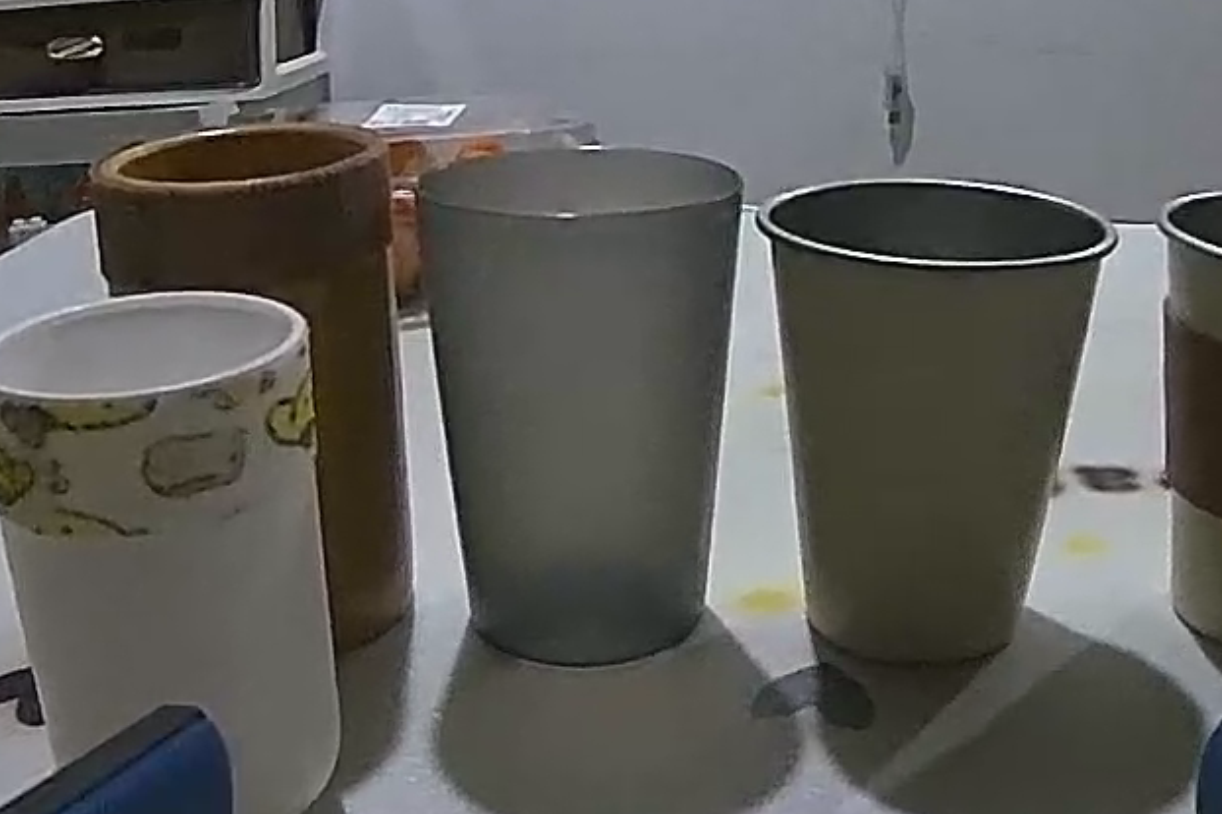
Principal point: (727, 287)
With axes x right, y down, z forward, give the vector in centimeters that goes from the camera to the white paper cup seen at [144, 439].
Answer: -9.5, 1.0, 23.3
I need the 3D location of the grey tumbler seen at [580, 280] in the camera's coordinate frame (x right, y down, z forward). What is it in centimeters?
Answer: -2.9, -2.1, 31.4
